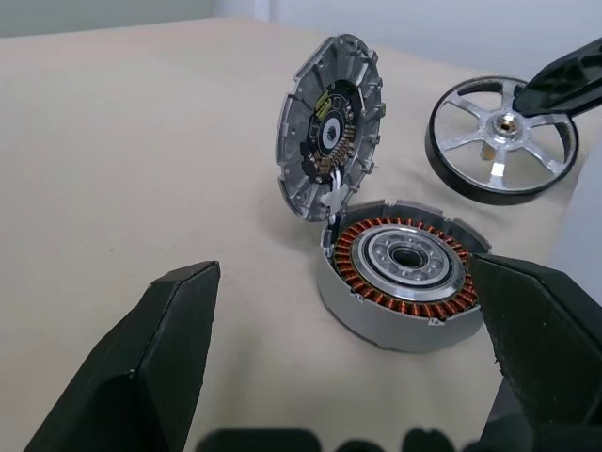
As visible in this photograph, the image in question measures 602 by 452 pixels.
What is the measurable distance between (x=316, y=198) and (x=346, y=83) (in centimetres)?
5.7

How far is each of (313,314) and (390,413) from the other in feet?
0.184

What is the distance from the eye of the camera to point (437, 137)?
0.232 metres

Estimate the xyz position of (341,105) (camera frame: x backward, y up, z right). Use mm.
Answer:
(-185, 61, 20)

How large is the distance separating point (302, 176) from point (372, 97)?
0.199 feet

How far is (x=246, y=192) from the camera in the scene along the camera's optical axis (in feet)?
0.842

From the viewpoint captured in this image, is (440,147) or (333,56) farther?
(440,147)

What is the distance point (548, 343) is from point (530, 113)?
19.5 centimetres

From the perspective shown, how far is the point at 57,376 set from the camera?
143 mm

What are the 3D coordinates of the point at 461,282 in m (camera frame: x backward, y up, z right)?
(-0.178, -0.026, 0.077)

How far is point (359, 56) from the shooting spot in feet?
0.572

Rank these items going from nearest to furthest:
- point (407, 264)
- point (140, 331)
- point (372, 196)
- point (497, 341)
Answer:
point (140, 331) < point (497, 341) < point (407, 264) < point (372, 196)

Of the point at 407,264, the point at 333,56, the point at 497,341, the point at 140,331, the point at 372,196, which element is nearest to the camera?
the point at 140,331

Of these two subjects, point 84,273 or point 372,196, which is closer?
point 84,273

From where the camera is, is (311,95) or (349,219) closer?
(311,95)

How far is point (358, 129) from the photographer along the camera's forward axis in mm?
201

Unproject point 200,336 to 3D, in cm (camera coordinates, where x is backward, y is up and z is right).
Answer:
(-8.7, -2.5, -2.3)

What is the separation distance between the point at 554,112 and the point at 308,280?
0.571 feet

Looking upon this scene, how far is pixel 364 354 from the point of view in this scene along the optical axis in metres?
0.168

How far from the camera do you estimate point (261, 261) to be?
0.676 ft

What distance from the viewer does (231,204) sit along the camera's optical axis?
0.244 meters

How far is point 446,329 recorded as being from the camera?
0.159m
